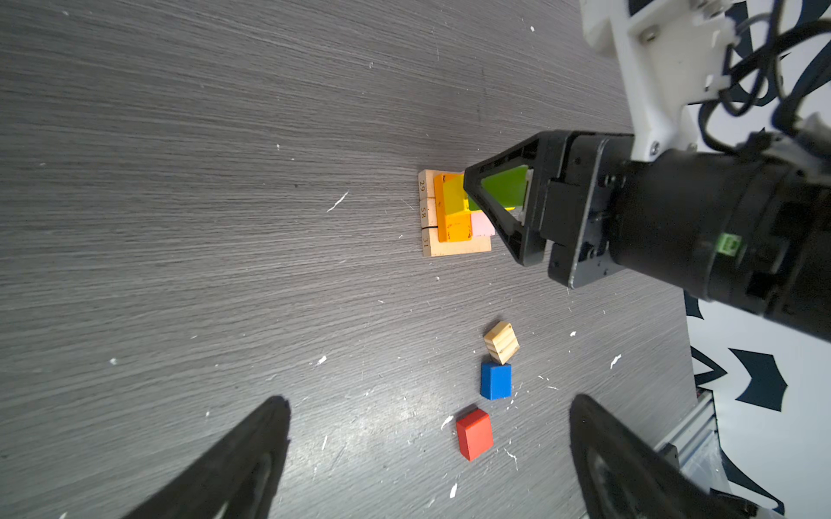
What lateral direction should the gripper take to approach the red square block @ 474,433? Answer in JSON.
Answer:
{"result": "right"}
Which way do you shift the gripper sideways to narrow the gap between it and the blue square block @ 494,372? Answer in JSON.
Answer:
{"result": "right"}
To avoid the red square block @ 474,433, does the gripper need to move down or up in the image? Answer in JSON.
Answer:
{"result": "up"}
